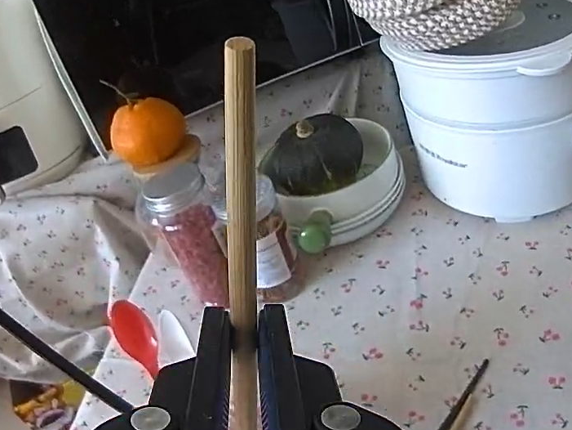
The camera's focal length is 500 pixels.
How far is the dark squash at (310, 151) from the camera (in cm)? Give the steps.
Physical size ≈ 8.1 cm
Edges: (300, 120), (324, 193)
Apparent size = √((324 - 300)² + (193 - 120)²) = 77 px
Depth = focal length · physical size / apparent size = 500 · 8.1 / 77 = 52.6 cm
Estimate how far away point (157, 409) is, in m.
0.080
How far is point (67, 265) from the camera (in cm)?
69.7
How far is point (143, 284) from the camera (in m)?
0.585
